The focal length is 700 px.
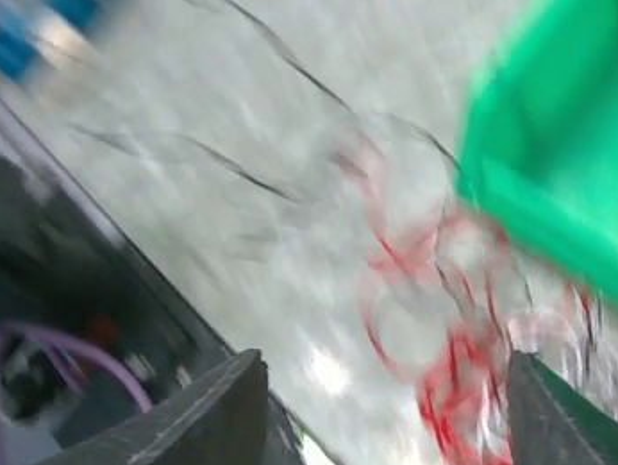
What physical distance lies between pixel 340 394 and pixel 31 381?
22.7 cm

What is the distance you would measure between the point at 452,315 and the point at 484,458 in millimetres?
81

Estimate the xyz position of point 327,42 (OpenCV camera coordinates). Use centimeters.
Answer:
(1.5, -13.2, 50.4)

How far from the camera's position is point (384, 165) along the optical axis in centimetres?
44.6

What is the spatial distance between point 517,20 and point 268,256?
0.22m

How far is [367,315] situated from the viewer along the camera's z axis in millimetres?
416

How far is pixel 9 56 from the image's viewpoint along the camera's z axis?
0.61m

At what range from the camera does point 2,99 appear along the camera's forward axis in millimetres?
655

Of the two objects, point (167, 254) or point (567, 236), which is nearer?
point (567, 236)

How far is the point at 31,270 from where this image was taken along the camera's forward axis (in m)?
0.43

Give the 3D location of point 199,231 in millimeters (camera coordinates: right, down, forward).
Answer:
(-74, 0, 499)

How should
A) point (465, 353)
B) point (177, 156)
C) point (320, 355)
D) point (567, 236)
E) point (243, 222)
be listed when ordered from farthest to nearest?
point (177, 156), point (243, 222), point (320, 355), point (465, 353), point (567, 236)

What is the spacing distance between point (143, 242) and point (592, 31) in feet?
1.08

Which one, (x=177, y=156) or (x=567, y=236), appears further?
(x=177, y=156)

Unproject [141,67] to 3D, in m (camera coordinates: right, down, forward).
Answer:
(-0.129, -0.129, 0.586)

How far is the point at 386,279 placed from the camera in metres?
0.42

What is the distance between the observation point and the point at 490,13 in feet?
1.47

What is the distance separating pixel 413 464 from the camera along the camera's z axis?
371mm

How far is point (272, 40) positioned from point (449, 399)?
296 mm

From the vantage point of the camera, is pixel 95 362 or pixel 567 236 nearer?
pixel 567 236

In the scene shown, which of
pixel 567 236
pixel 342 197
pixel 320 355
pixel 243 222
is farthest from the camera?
pixel 243 222

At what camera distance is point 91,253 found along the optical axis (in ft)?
1.62

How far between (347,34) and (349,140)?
0.272 feet
